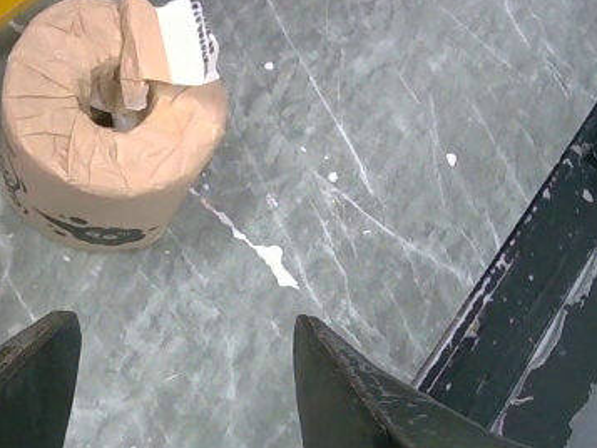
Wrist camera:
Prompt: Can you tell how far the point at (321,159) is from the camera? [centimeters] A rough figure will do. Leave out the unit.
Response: 48

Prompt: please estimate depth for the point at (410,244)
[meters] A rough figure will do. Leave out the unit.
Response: 0.49

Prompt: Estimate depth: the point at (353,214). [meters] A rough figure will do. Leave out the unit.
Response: 0.48

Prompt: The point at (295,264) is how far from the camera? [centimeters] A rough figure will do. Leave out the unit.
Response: 45

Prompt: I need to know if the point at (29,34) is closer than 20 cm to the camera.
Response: no

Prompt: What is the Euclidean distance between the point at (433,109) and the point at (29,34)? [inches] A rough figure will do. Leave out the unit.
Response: 13

